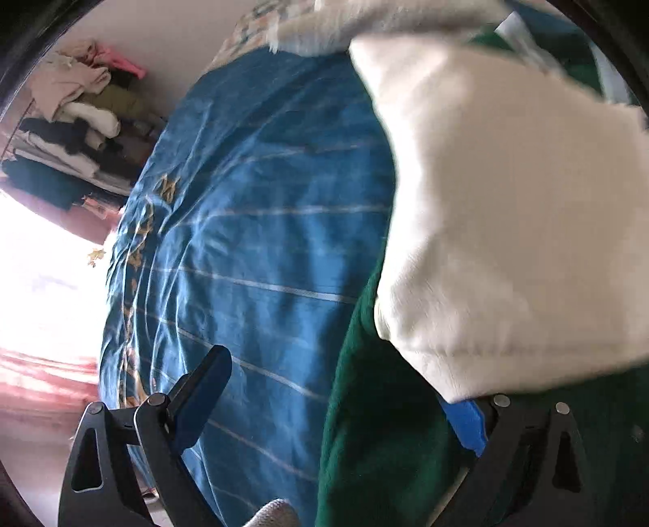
Tell me the distance between the blue bedcover located at (258, 227) and pixel (353, 145). Report lengths in mm. Answer in JSON.
=> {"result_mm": 103}
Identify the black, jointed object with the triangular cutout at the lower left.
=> a gripper finger
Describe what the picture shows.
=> A robot gripper's black jaws are over a bed with a blue patterned cover, near cream and dark green fabric, with a pile of clothes in the background.
How far away does the blue bedcover located at (258, 227) sit from the point where this was shot? Report lengths in mm. Answer in JSON.
=> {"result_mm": 201}
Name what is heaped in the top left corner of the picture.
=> a pile of clothes
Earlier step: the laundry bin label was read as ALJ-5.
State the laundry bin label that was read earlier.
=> ALJ-5
Which has the lower depth value, pixel (300, 486) or pixel (455, 354)? Answer in JSON.
=> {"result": "pixel (455, 354)"}
